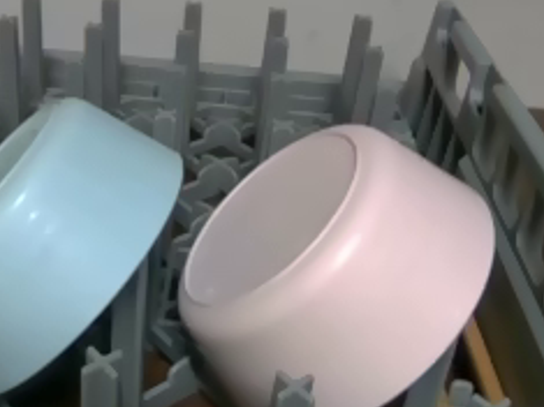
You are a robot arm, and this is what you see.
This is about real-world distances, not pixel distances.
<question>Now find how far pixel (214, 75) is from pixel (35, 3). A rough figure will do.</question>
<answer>~14 centimeters</answer>
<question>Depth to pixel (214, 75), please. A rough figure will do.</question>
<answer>~54 centimeters</answer>
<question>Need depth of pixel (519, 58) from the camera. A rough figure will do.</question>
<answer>~61 centimeters</answer>
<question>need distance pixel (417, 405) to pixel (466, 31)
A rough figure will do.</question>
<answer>~25 centimeters</answer>
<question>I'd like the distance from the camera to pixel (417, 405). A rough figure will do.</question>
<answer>~28 centimeters</answer>
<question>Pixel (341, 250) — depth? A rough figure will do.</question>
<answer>~24 centimeters</answer>
